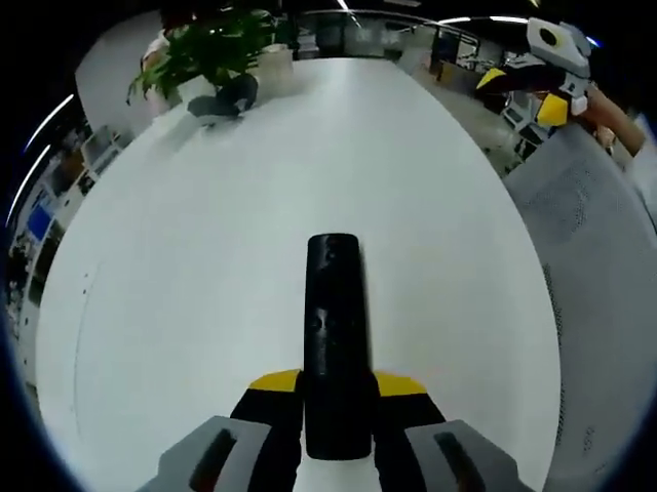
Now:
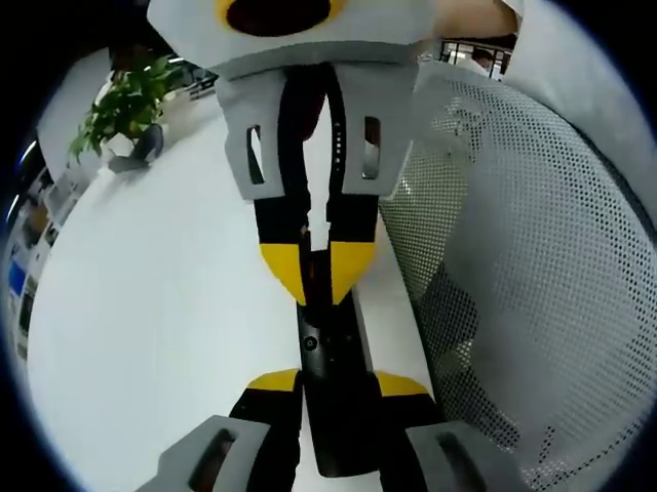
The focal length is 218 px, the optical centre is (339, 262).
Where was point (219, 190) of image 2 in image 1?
[374, 161]
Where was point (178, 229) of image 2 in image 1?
[331, 192]
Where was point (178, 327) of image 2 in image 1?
[370, 317]
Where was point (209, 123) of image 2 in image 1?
[306, 87]
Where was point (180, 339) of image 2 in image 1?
[376, 333]
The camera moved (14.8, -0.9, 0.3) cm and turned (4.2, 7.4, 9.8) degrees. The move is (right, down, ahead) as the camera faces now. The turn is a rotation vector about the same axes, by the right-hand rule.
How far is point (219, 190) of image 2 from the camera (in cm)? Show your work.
In image 1: (374, 161)
Lens distortion: too large to triangulate
Estimated depth: about 24.2 cm
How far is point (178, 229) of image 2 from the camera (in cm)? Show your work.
In image 1: (331, 192)
Lens distortion: too large to triangulate
Estimated depth: about 20.6 cm
